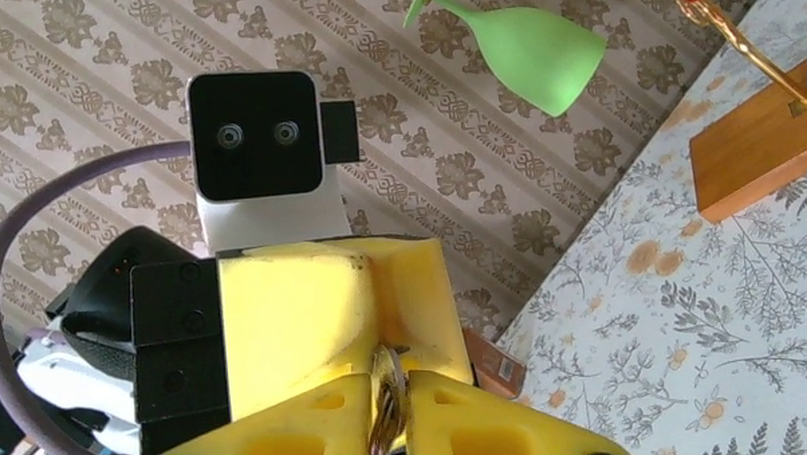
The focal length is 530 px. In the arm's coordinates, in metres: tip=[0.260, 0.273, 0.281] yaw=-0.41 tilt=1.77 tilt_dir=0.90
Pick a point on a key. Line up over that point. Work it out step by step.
Key: pixel (386, 393)
Spot straight below the gripper: (388, 397)
Error right in the picture ≈ 0.003 m
Error up in the picture ≈ -0.006 m
Picture right, in the arm's axes = (cos(yaw), sin(yaw)) = (cos(-0.41), sin(-0.41)) = (0.917, -0.399)
Picture up, in the arm's axes = (-sin(yaw), cos(yaw)) = (0.399, 0.917)
Move = error right × picture right + error up × picture up = 0.003 × (0.917, -0.399) + (-0.006) × (0.399, 0.917) = (0.000, -0.007) m
Target = tip + move = (0.260, 0.273) + (0.000, -0.007) = (0.260, 0.266) m
Length of the move = √(0.000² + (-0.007)²) = 0.007 m
Lined up already (within 0.02 m)? 0.007 < 0.02, so yes
